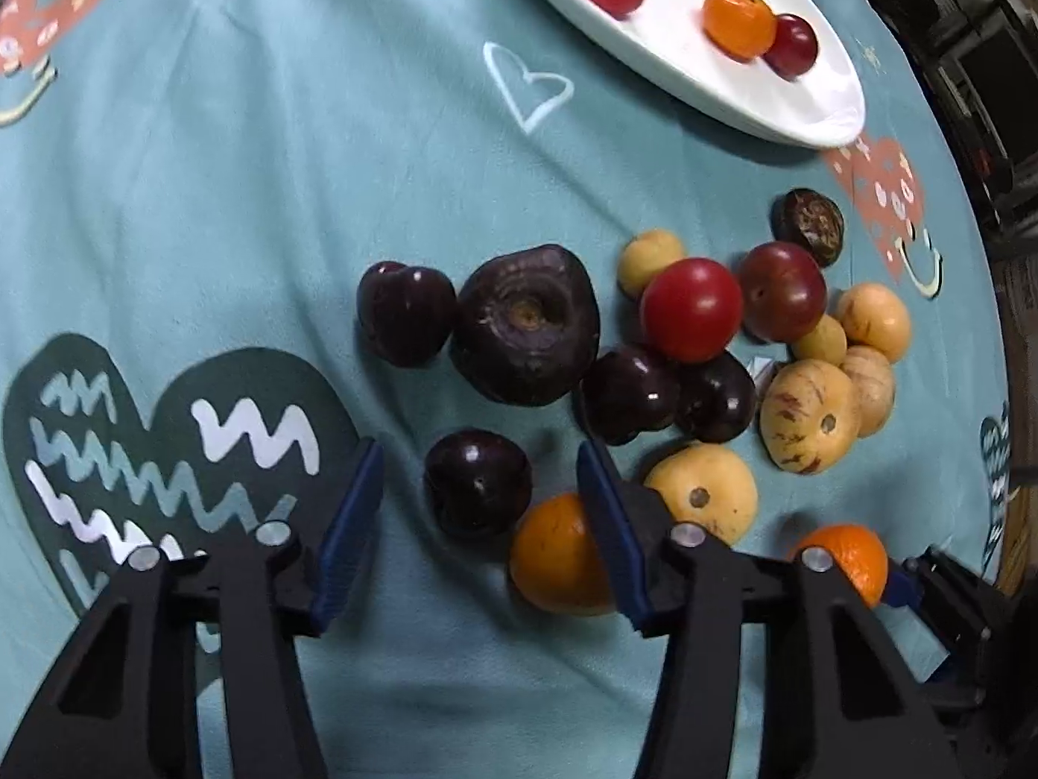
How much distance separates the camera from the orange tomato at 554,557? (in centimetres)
Maybe 10.7 cm.

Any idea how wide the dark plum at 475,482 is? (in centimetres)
Just about 3.1 cm.

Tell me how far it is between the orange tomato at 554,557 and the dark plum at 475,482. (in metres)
I'd say 0.029 m.

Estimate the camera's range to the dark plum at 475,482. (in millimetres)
Close to 117 mm.

